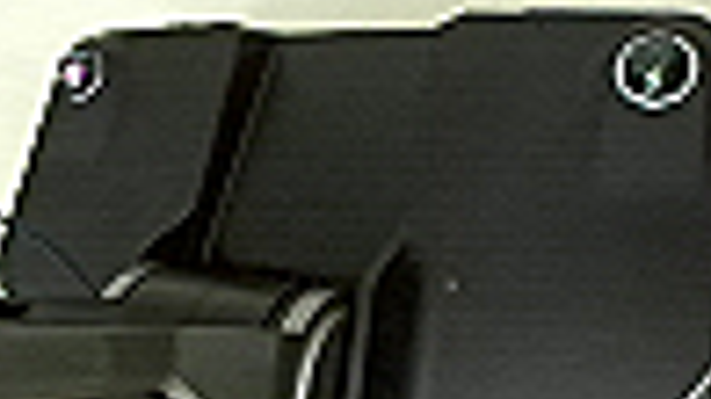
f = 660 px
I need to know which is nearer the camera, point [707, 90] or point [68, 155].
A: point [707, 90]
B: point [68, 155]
A
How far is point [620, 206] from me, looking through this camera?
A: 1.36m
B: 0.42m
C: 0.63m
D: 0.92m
B
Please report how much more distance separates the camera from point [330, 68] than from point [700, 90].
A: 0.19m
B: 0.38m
A
